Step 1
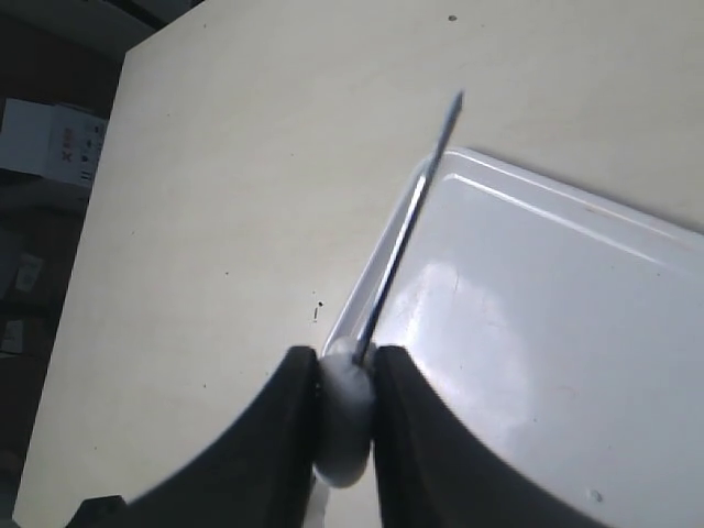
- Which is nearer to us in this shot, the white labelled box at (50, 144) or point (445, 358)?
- Point (445, 358).
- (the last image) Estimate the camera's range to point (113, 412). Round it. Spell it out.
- Sixty-one centimetres.
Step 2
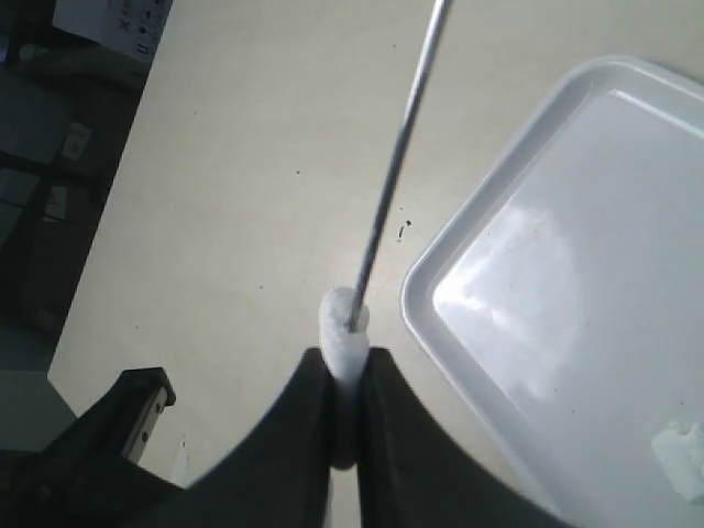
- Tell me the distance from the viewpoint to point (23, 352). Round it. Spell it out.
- One hundred fifty-seven centimetres.
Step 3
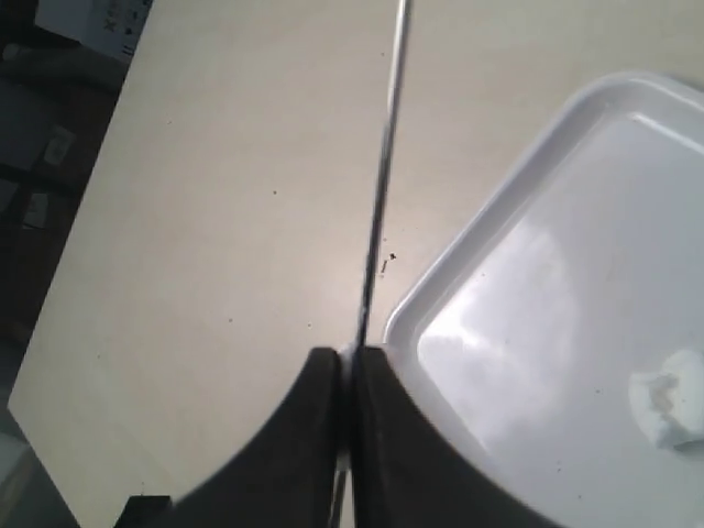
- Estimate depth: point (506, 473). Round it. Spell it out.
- Twenty-four centimetres.
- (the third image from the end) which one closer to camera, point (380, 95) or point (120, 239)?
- Point (380, 95).
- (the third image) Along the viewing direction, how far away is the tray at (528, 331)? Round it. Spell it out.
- Twenty-five centimetres.
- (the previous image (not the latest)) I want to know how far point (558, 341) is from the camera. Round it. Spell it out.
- Twenty-eight centimetres.
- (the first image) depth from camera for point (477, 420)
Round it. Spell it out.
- Thirty centimetres.
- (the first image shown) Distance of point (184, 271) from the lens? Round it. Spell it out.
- Fifty-eight centimetres.
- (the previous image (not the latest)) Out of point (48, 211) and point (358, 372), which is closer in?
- Point (358, 372).
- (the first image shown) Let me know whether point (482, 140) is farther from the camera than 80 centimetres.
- Nope.
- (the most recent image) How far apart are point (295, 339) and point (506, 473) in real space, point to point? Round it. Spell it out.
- Seventeen centimetres.
